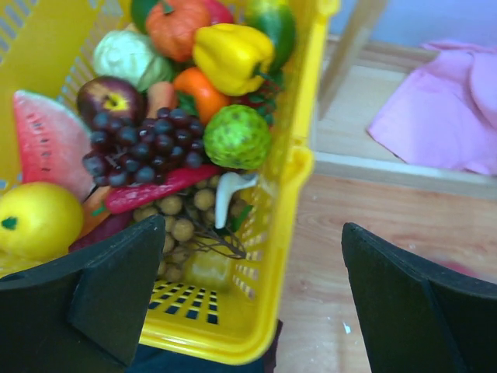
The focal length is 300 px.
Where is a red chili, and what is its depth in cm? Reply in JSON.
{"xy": [126, 198], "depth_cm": 34.2}
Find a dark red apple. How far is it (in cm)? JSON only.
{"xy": [111, 95], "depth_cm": 33.7}
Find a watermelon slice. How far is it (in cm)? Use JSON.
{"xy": [52, 134], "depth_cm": 33.4}
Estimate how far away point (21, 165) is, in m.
0.33
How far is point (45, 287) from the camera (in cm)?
6.6
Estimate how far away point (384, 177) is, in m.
0.47
